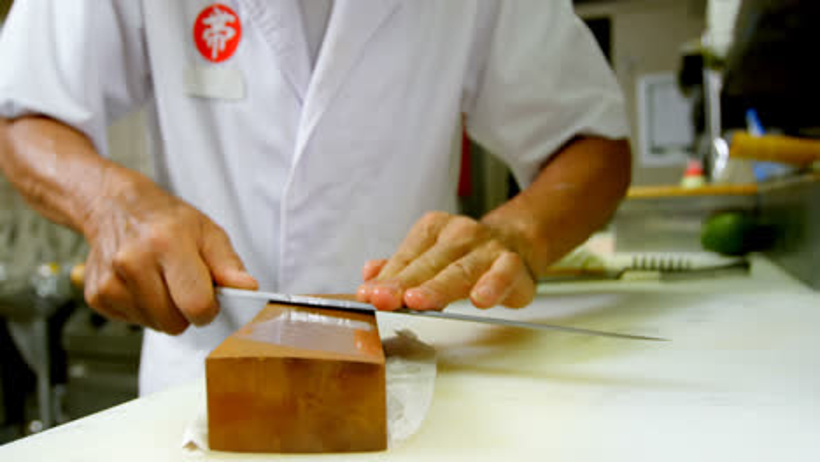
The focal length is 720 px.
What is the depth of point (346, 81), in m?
0.62
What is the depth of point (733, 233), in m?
0.85
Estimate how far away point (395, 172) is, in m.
0.66
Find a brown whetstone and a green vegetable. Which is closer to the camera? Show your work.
Brown whetstone: at (298, 384), depth: about 31.4 cm
Green vegetable: at (731, 233), depth: about 85.6 cm
Comparison: 31.4 < 85.6
Closer to the camera: brown whetstone
